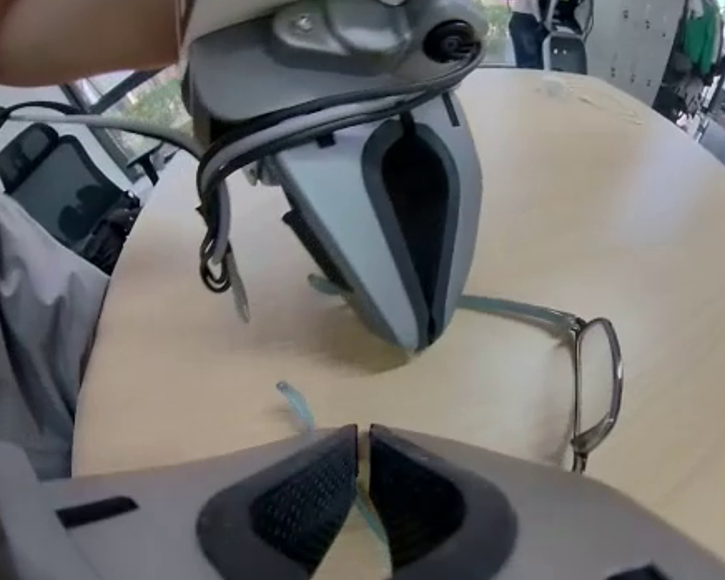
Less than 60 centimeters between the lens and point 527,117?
yes
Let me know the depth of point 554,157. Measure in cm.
20.5
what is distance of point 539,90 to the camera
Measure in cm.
29.8
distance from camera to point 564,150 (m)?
0.208
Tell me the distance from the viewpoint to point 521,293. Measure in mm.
145
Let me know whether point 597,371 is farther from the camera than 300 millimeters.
no
